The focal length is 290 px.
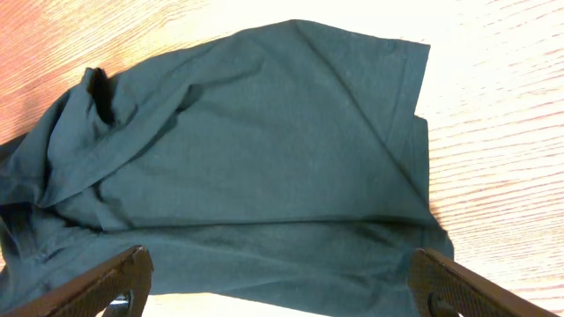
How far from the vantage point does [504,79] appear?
0.829 ft

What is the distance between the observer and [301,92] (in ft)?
0.998

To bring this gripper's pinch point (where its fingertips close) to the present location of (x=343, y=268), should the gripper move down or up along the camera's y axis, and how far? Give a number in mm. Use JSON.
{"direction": "down", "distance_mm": 83}

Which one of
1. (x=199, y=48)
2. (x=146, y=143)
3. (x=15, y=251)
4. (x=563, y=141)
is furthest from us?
(x=15, y=251)

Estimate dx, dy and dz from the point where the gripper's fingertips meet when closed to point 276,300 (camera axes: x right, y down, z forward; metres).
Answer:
(-0.004, 0.131, 0.233)

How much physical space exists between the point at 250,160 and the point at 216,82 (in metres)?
0.100

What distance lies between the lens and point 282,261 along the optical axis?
0.323 m

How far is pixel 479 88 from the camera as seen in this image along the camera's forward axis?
0.258m

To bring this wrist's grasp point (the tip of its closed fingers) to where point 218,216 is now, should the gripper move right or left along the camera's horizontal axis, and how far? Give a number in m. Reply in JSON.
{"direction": "left", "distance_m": 0.072}

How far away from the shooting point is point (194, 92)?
340 millimetres

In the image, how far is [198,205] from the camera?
34.9cm

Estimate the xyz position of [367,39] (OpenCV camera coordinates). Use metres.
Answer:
(0.088, -0.117, 0.282)

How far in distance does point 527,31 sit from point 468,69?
2.06 inches

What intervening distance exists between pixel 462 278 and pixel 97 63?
0.449 m

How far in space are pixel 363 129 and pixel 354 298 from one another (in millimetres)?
179

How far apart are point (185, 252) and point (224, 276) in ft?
0.192

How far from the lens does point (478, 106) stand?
26.0 cm

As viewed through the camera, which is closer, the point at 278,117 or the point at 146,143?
the point at 278,117

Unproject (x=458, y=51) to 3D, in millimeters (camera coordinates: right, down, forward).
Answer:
(165, -98, 261)

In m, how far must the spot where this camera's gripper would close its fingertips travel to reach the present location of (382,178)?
0.219

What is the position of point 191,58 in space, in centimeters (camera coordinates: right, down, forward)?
(-10.4, -11.7, 33.9)

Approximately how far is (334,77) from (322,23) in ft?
0.190

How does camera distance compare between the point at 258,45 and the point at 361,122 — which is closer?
the point at 361,122

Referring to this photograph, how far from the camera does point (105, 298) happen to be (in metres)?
0.071

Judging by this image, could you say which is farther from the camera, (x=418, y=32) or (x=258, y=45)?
(x=258, y=45)

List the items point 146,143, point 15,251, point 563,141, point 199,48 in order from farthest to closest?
point 15,251 → point 146,143 → point 199,48 → point 563,141

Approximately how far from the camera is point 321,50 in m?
0.295
